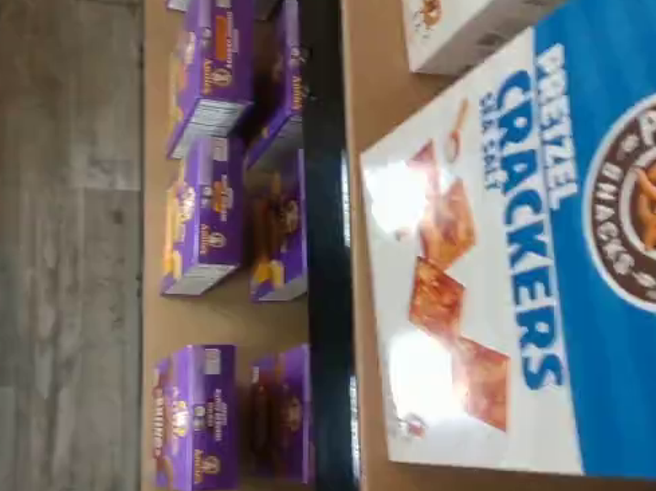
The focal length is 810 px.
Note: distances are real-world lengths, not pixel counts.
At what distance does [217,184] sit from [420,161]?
21.08 inches

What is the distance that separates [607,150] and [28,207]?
92.7 centimetres

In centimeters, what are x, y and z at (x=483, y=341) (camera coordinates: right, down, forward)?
(5.4, 3.3, 27.8)

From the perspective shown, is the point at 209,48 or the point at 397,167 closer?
the point at 397,167

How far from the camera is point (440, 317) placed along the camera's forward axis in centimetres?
30.4

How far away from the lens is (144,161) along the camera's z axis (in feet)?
3.40

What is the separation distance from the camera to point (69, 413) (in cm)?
99.2

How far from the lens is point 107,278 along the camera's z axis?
3.432ft

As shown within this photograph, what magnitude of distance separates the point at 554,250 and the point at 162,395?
28.16 inches

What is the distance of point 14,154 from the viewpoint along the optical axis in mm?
1043

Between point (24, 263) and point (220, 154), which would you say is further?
point (24, 263)

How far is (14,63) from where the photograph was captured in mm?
1070

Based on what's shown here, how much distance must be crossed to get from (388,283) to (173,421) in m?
0.54

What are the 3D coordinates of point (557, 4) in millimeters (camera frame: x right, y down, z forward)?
(94, -98, 331)

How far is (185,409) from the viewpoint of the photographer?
2.598 feet

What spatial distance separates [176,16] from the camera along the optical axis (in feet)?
3.60

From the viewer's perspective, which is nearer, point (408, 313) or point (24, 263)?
point (408, 313)

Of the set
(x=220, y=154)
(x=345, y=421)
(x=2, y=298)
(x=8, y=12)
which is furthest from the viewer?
(x=8, y=12)

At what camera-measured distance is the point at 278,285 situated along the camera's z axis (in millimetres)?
927

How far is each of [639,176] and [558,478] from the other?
21.2cm

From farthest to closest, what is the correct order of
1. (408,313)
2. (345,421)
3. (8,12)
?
(8,12) > (345,421) > (408,313)

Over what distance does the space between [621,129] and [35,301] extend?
0.91 metres

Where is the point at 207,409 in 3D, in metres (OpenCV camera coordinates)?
(-0.115, 0.157, 0.777)
